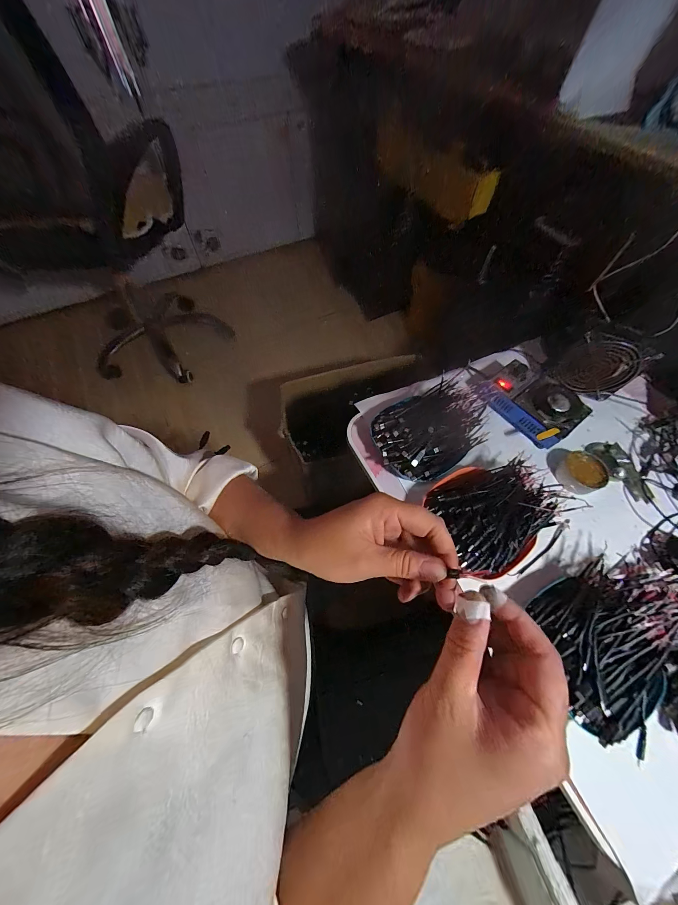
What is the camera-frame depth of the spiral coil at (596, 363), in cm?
50.0
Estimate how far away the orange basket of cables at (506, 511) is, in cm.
39.7
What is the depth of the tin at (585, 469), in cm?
45.4
